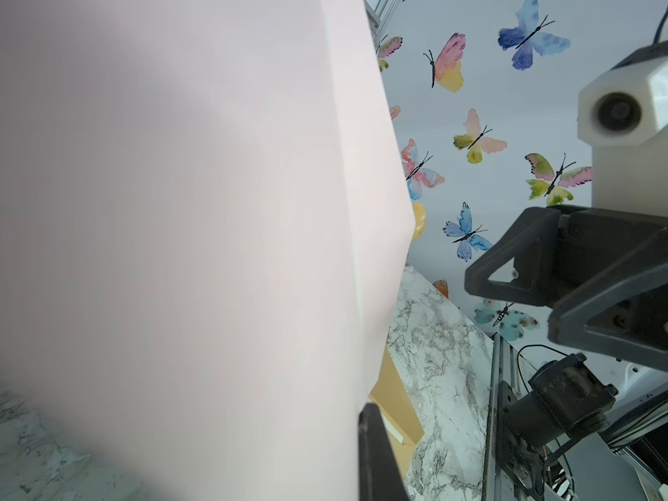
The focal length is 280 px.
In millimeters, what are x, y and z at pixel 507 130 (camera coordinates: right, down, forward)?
(410, -264, 644)

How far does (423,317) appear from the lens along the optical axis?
0.583m

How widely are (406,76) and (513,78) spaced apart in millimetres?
257

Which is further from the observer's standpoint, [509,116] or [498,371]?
[509,116]

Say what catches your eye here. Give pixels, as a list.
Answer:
- pink envelope (162, 217)

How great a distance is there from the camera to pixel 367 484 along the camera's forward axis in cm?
6.1

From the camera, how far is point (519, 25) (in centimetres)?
60.1

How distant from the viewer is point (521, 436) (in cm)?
41.0

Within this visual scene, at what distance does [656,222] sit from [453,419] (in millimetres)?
377

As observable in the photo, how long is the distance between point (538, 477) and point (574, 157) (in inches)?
23.02

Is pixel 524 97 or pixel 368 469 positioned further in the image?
pixel 524 97

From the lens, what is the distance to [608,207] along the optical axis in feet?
0.503

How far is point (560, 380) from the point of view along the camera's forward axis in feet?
1.246

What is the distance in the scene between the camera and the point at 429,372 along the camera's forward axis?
1.498ft

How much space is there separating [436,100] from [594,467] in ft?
2.673

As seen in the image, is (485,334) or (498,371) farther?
(485,334)

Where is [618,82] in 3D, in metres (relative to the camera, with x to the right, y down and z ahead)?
(0.129, -0.072, 0.121)

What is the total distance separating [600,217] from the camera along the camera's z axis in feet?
0.474
